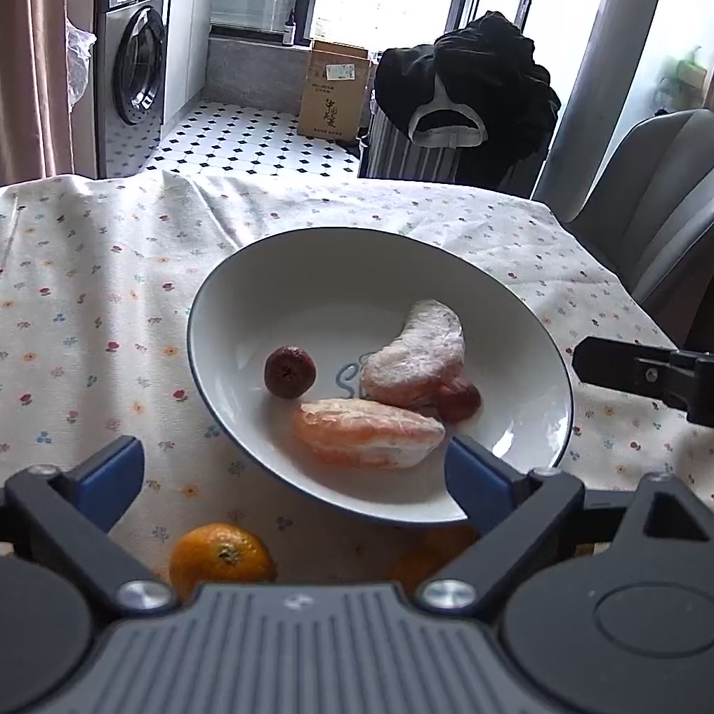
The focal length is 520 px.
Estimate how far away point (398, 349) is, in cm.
28.6
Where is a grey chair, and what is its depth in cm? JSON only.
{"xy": [676, 201], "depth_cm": 88.5}
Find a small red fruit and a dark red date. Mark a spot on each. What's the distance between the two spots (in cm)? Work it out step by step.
Small red fruit: pixel (460, 399), depth ~ 26.0 cm
Dark red date: pixel (290, 371), depth ~ 25.7 cm
Difference across the image ~ 9.0 cm
Depth difference = 26.0 - 25.7 = 0.3 cm
Distance = sqrt(difference across the image**2 + depth difference**2) = sqrt(9.0**2 + 0.3**2) = 9.0 cm
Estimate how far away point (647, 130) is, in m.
0.965
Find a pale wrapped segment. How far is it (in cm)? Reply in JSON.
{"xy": [416, 356], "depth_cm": 28.1}
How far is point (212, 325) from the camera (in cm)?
26.3
